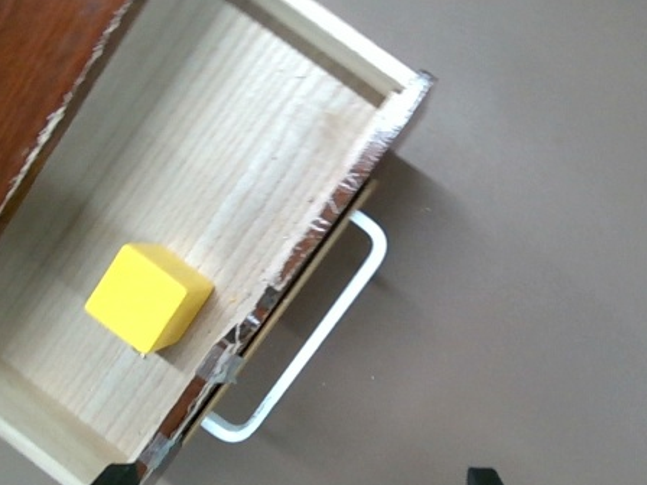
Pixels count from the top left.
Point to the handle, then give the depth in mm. (311, 347), 341 mm
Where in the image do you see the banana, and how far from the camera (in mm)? I can't spot any banana.
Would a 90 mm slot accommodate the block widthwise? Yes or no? yes
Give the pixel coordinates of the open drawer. (169, 218)
